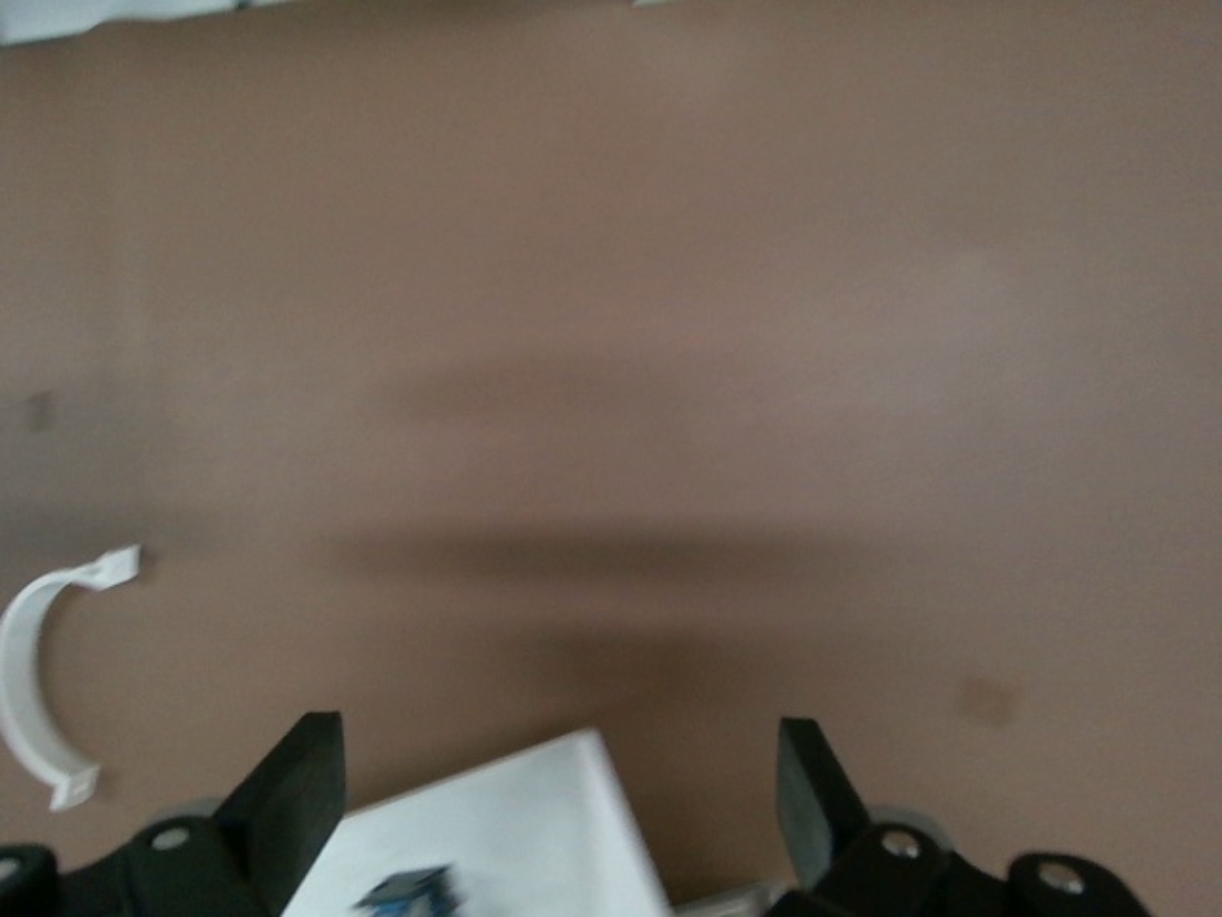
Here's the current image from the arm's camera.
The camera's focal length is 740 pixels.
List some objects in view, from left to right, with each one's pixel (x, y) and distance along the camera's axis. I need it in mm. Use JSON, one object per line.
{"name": "white curved plastic part", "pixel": [27, 726], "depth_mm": 559}
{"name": "white box", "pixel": [548, 830], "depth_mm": 334}

